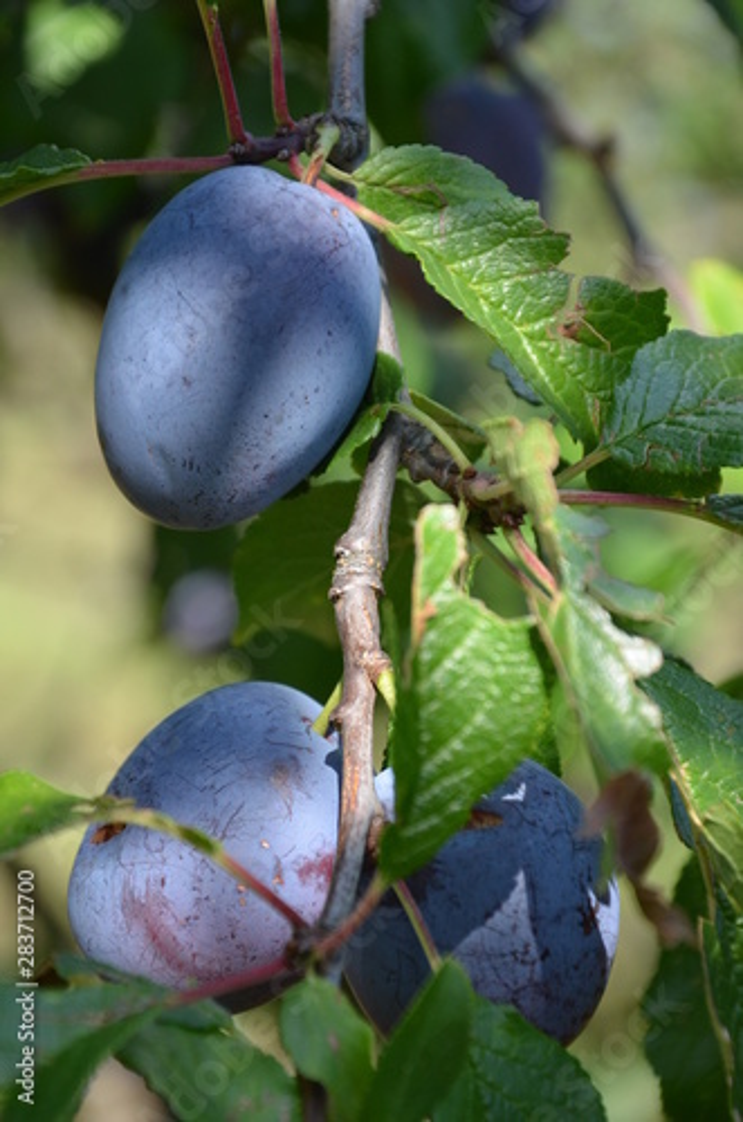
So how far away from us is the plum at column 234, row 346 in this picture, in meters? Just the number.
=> 0.279
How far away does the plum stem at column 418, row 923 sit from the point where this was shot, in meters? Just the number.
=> 0.254
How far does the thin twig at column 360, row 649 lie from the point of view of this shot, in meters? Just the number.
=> 0.266
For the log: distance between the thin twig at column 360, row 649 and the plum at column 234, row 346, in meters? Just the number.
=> 0.044
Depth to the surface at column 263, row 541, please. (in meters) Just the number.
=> 0.346
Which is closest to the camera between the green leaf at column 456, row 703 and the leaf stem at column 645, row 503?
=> green leaf
